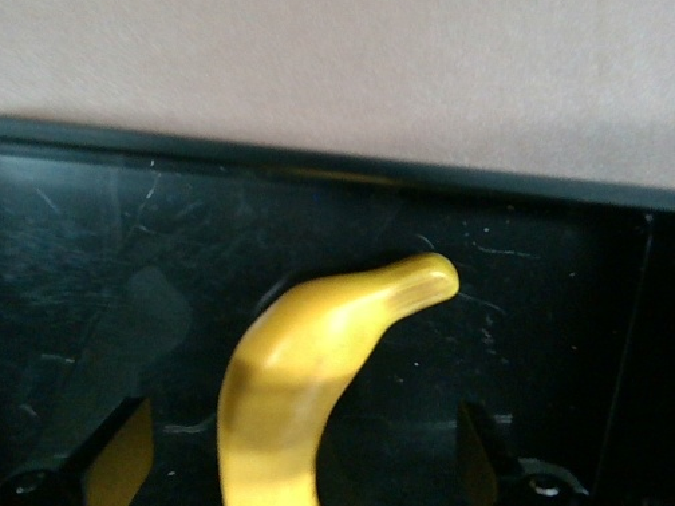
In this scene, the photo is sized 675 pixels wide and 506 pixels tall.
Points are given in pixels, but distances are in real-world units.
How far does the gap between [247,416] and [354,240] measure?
2.82 inches

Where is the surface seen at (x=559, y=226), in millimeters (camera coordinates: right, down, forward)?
(82, -10, 192)

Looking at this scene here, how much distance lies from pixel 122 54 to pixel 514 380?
0.625 feet

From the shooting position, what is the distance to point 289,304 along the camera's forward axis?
173mm

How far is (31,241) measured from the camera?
19.3 cm

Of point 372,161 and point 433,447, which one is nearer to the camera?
point 372,161

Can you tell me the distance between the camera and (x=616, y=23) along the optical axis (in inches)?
7.00

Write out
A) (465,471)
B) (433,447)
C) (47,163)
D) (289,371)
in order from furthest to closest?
1. (433,447)
2. (47,163)
3. (289,371)
4. (465,471)

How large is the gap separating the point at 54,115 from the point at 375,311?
0.134 m

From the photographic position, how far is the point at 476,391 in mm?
206

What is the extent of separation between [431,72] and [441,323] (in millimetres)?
93

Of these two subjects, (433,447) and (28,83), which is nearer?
(28,83)

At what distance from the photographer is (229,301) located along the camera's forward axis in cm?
19.8

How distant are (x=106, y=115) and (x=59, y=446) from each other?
0.134m

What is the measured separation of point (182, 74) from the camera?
18.0cm

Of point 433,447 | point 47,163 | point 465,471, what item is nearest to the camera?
point 465,471

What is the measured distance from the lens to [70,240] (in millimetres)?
193

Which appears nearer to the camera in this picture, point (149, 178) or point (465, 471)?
point (465, 471)

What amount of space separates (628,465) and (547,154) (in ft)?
0.408

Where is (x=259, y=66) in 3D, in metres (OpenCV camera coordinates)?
(-0.028, -0.066, 0.180)

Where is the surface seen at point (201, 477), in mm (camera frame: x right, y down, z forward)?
(-55, 91, 214)

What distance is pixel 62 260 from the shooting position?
7.65 inches

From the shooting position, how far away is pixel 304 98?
18.2 cm
